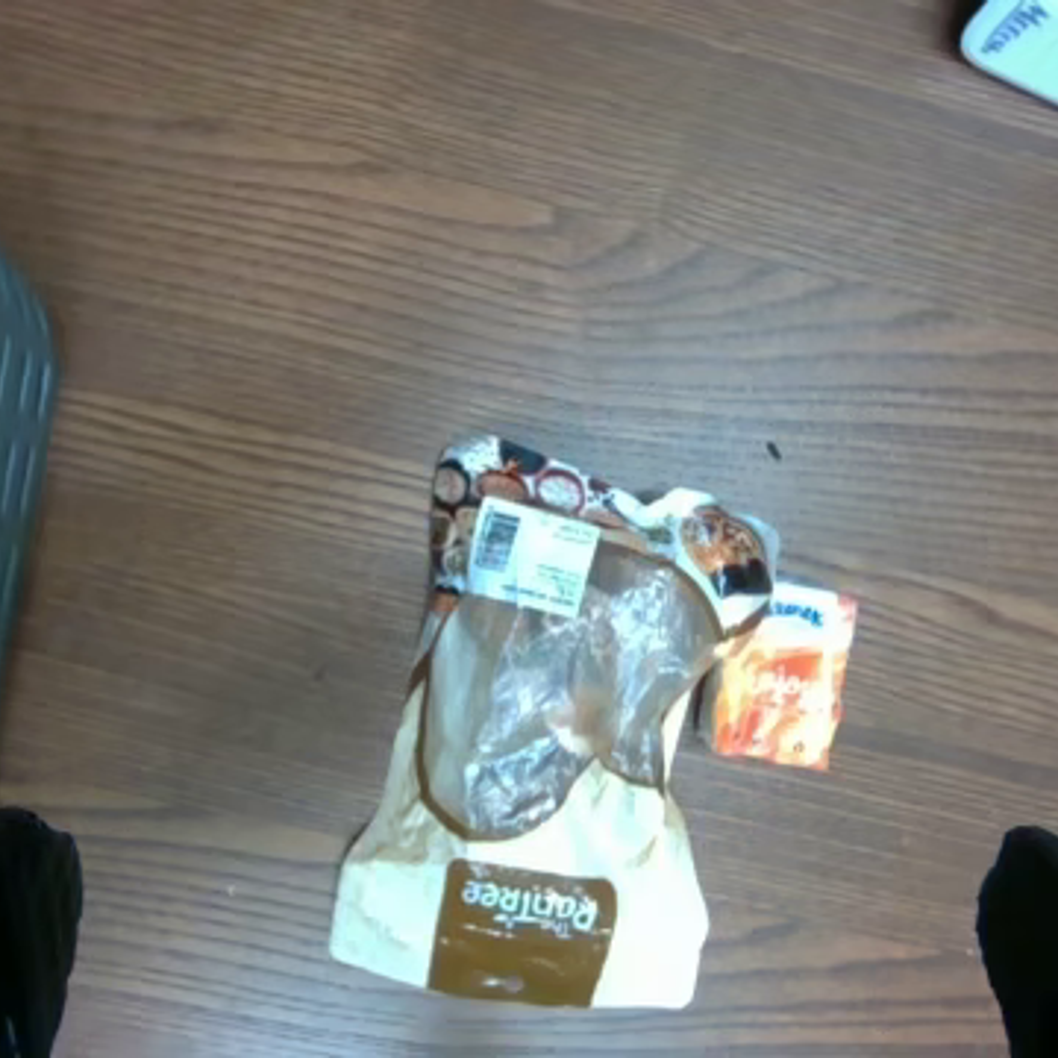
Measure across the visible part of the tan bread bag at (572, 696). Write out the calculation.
Real size ~ 20.8 cm
Endpoints: (502, 996), (620, 492)
Apparent size = sqrt((620 - 502)**2 + (996 - 492)**2) = 518 px
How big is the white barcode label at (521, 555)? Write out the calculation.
Real size ~ 4.7 cm
Endpoints: (474, 543), (587, 573)
Apparent size = sqrt((587 - 474)**2 + (573 - 543)**2) = 117 px
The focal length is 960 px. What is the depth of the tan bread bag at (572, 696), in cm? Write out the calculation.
Depth = focal length * real size / apparent size = 960 * 20.8 / 518 = 38.5 cm
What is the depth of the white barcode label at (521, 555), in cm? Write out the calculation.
Depth = focal length * real size / apparent size = 960 * 4.7 / 117 = 38.6 cm
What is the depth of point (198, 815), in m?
0.39
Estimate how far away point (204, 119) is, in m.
0.40
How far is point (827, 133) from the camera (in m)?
0.42
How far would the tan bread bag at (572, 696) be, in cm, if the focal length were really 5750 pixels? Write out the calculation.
Depth = focal length * real size / apparent size = 5750 * 20.8 / 518 = 230.9 cm
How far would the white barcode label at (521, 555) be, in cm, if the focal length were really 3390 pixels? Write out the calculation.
Depth = focal length * real size / apparent size = 3390 * 4.7 / 117 = 136.2 cm
